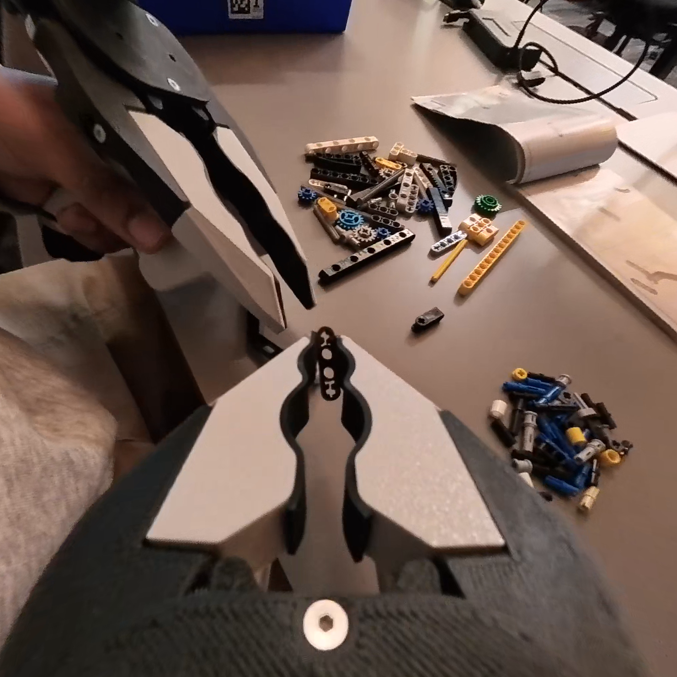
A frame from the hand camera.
<question>Which of these two is further from the camera: pixel (439, 208), pixel (248, 370)?
A. pixel (248, 370)
B. pixel (439, 208)</question>
<answer>B</answer>
<question>Which one is closer to the lens, the booklet at pixel (530, 131) or pixel (449, 131), in this image?
A. pixel (449, 131)
B. the booklet at pixel (530, 131)</question>
<answer>B</answer>
<question>Which has the larger distance to the camera, pixel (642, 539) or pixel (475, 224)?
A. pixel (475, 224)
B. pixel (642, 539)</question>
<answer>A</answer>
<question>What is the distance between the camera and pixel (304, 456)?
A. 180 millimeters
B. 106 millimeters
C. 63 millimeters</question>
<answer>A</answer>
<question>In this picture, how far from the camera is pixel (11, 379)?
A. 160 millimeters
B. 90 millimeters</question>
<answer>A</answer>
<question>need distance the booklet at pixel (530, 131) to pixel (439, 208)
A. 74 millimeters
B. 346 millimeters
C. 206 millimeters
D. 123 millimeters</question>
<answer>D</answer>
